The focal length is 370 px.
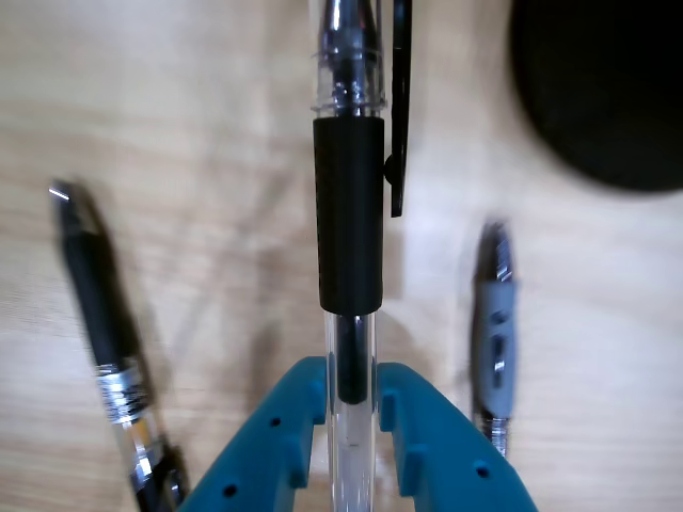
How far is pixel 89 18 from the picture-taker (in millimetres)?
136

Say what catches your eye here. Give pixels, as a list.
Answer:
- grey pen (494, 321)
- black pen (101, 310)

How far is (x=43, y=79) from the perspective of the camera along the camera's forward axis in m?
0.141
